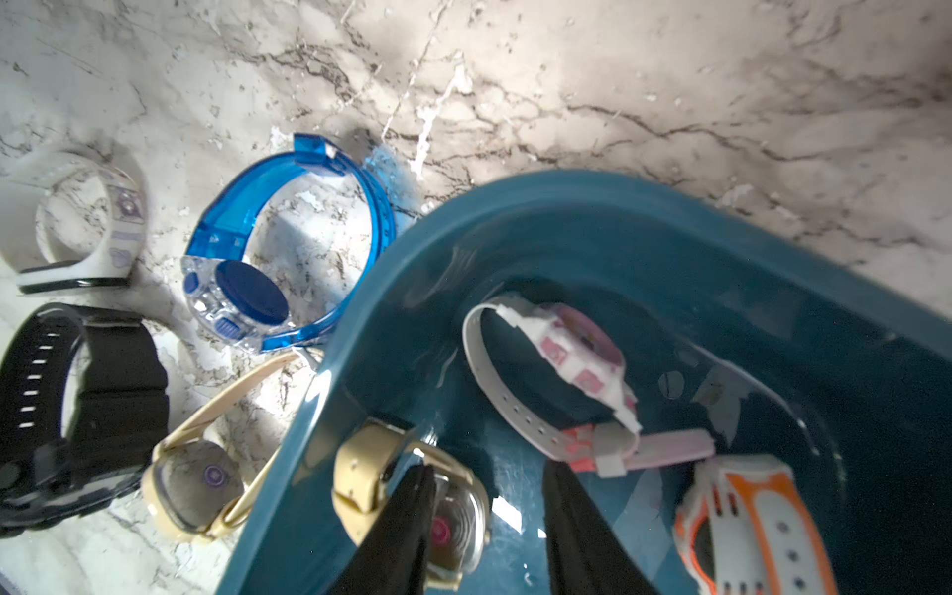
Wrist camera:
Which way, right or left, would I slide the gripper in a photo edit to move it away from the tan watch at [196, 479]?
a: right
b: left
a
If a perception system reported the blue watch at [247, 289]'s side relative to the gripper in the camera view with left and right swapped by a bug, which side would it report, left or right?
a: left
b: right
b
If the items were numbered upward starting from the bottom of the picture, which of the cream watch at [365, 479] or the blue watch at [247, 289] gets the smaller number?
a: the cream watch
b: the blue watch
a
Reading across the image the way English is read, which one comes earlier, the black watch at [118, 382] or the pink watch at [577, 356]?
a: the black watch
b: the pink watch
a
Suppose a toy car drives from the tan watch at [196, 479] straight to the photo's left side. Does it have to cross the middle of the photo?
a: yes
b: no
b
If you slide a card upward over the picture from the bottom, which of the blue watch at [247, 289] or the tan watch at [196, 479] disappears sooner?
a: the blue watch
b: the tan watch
b
